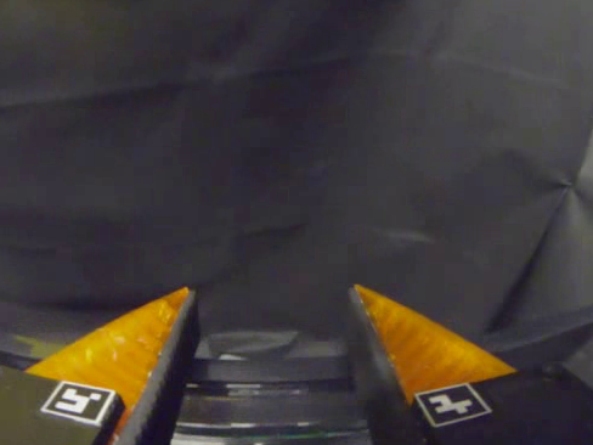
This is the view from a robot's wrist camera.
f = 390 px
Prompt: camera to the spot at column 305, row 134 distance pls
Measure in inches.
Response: 20.7 in

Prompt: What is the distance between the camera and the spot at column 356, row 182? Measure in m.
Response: 0.611 m

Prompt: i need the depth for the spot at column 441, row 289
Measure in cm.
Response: 71.1 cm

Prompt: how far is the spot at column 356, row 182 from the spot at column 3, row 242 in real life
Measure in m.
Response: 0.668 m

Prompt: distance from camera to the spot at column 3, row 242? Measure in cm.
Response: 59.9 cm

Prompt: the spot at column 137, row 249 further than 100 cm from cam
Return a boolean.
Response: false

